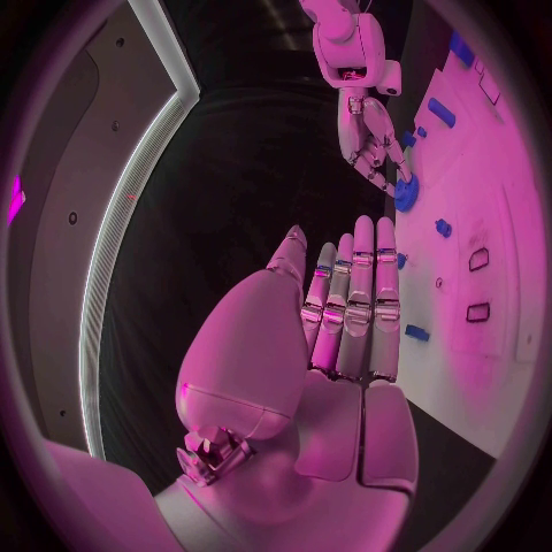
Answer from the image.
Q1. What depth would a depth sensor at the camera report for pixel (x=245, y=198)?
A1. 65.2 cm

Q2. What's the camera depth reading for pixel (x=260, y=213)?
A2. 63.6 cm

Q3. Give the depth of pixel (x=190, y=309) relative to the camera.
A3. 61.5 cm

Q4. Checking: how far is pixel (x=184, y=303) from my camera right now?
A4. 62.1 cm

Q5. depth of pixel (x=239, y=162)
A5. 68.4 cm

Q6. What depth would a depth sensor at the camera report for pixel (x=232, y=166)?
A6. 68.6 cm

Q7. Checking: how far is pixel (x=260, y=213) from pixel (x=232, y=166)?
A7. 27.7 cm

